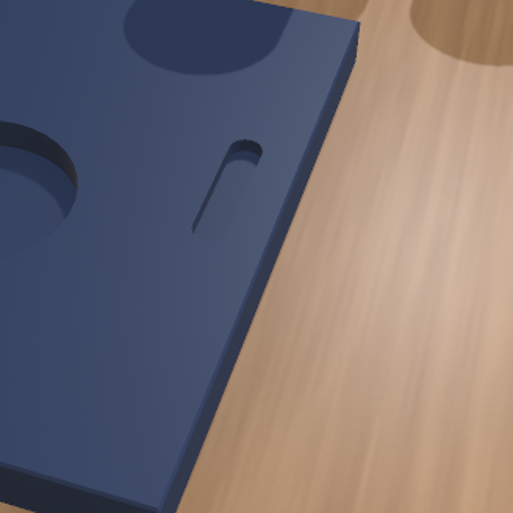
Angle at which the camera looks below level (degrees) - 47°
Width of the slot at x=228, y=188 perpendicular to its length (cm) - 0.7 cm
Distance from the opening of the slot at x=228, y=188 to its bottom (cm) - 0.3 cm
